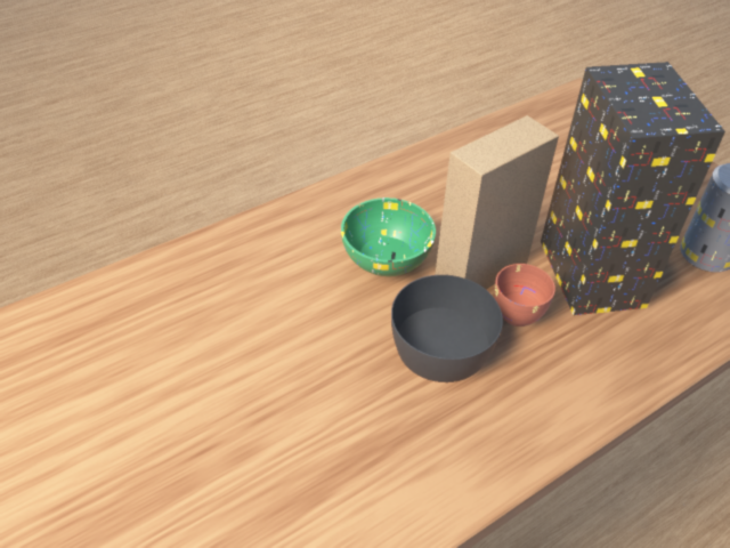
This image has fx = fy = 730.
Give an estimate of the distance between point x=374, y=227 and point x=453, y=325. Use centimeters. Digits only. 17.5
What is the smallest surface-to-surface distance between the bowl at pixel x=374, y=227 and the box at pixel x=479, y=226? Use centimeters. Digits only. 1.4
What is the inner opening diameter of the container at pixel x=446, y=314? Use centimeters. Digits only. 11.5
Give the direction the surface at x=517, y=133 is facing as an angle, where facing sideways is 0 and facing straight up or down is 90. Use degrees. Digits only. 90
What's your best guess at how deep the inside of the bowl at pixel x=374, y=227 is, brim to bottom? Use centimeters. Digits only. 4.5
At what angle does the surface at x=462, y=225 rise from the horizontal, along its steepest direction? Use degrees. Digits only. 90
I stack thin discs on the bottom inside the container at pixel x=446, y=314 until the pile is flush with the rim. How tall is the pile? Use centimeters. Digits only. 4.6
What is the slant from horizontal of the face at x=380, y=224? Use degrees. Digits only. 55
